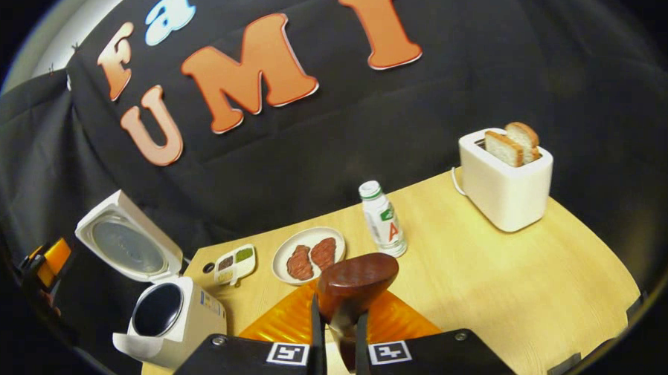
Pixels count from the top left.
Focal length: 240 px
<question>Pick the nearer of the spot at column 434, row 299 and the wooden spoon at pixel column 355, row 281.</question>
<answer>The wooden spoon at pixel column 355, row 281.</answer>
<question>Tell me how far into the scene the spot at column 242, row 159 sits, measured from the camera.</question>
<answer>29.2 inches.</answer>
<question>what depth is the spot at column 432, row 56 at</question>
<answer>21.7 inches.</answer>
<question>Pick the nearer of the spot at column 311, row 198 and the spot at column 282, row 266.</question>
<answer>The spot at column 282, row 266.</answer>
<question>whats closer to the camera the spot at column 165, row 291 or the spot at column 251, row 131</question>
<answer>The spot at column 165, row 291.</answer>
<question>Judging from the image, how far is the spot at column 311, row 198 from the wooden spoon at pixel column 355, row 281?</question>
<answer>28.9 inches.</answer>
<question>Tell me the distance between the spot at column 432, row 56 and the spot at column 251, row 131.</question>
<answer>23.8 inches.</answer>
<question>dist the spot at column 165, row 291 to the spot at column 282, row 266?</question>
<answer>12.3 inches.</answer>
